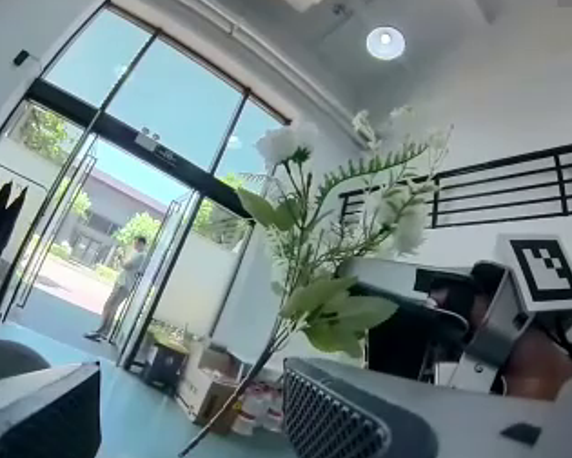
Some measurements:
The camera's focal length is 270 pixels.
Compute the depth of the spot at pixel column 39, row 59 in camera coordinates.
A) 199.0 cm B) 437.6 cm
A)
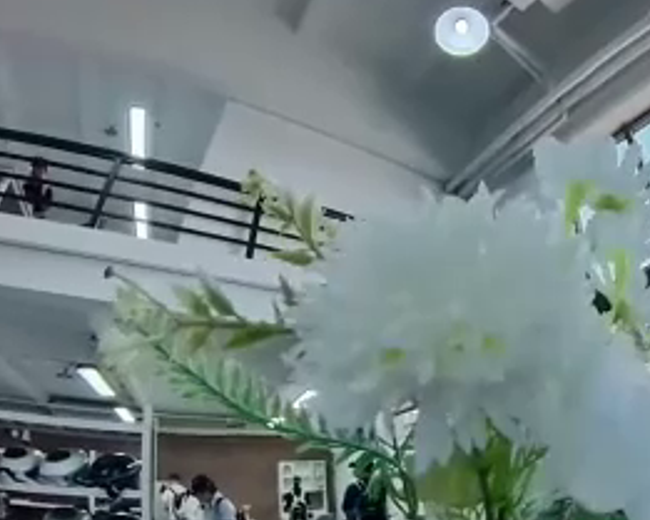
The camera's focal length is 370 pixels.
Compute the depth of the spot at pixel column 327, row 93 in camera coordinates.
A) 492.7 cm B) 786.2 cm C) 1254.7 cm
A)
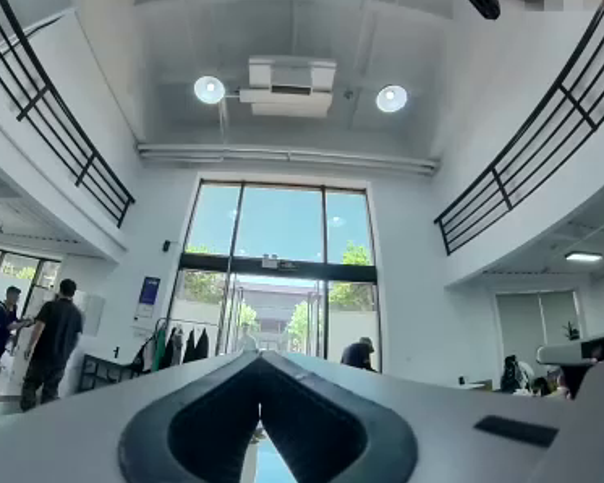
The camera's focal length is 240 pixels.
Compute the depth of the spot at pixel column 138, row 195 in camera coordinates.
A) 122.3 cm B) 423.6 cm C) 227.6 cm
B)
